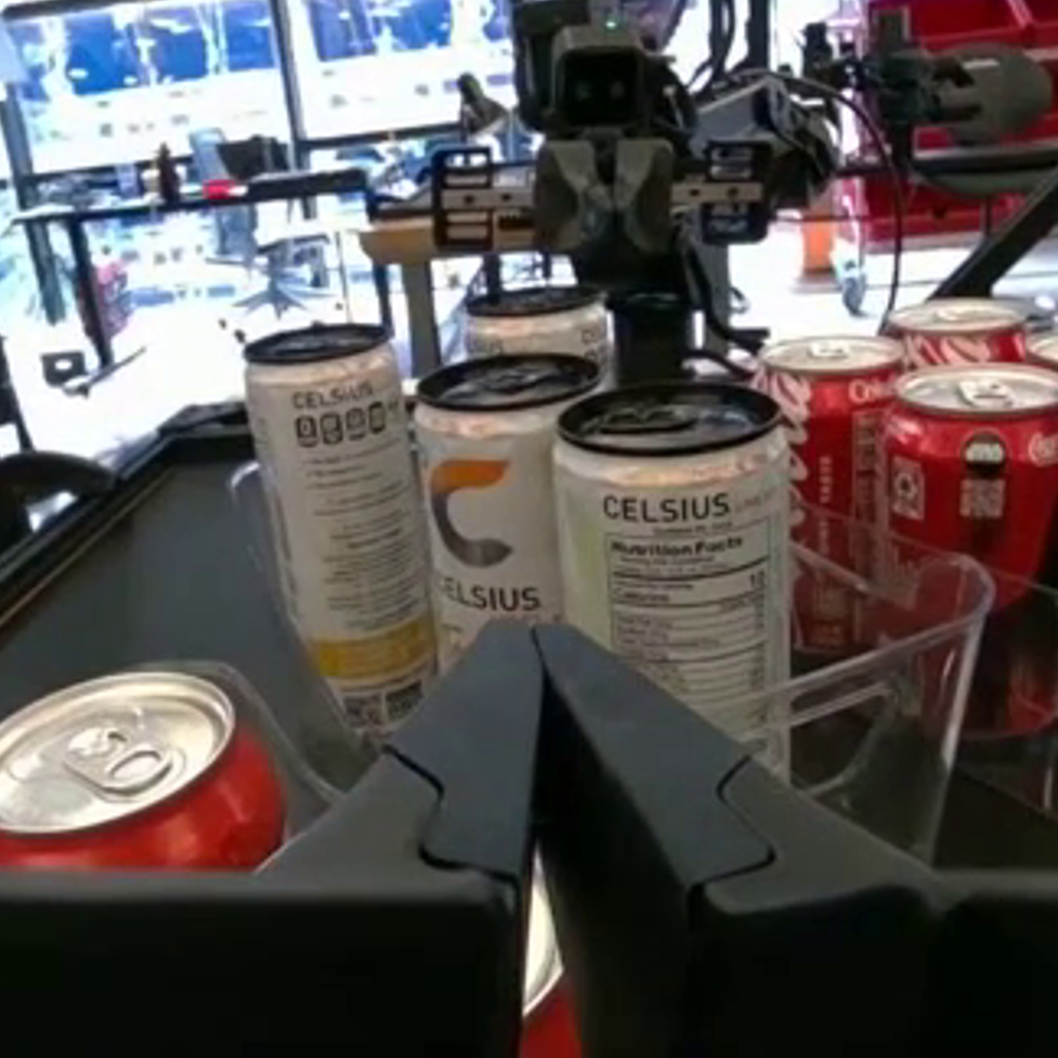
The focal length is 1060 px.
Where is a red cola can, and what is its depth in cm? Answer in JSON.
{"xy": [987, 429], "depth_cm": 35.5}
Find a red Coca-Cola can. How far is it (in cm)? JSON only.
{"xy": [122, 778], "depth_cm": 23.0}
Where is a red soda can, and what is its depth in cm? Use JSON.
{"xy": [951, 331], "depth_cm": 42.8}
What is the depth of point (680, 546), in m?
0.280
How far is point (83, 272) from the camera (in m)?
3.948
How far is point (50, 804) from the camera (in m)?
0.227
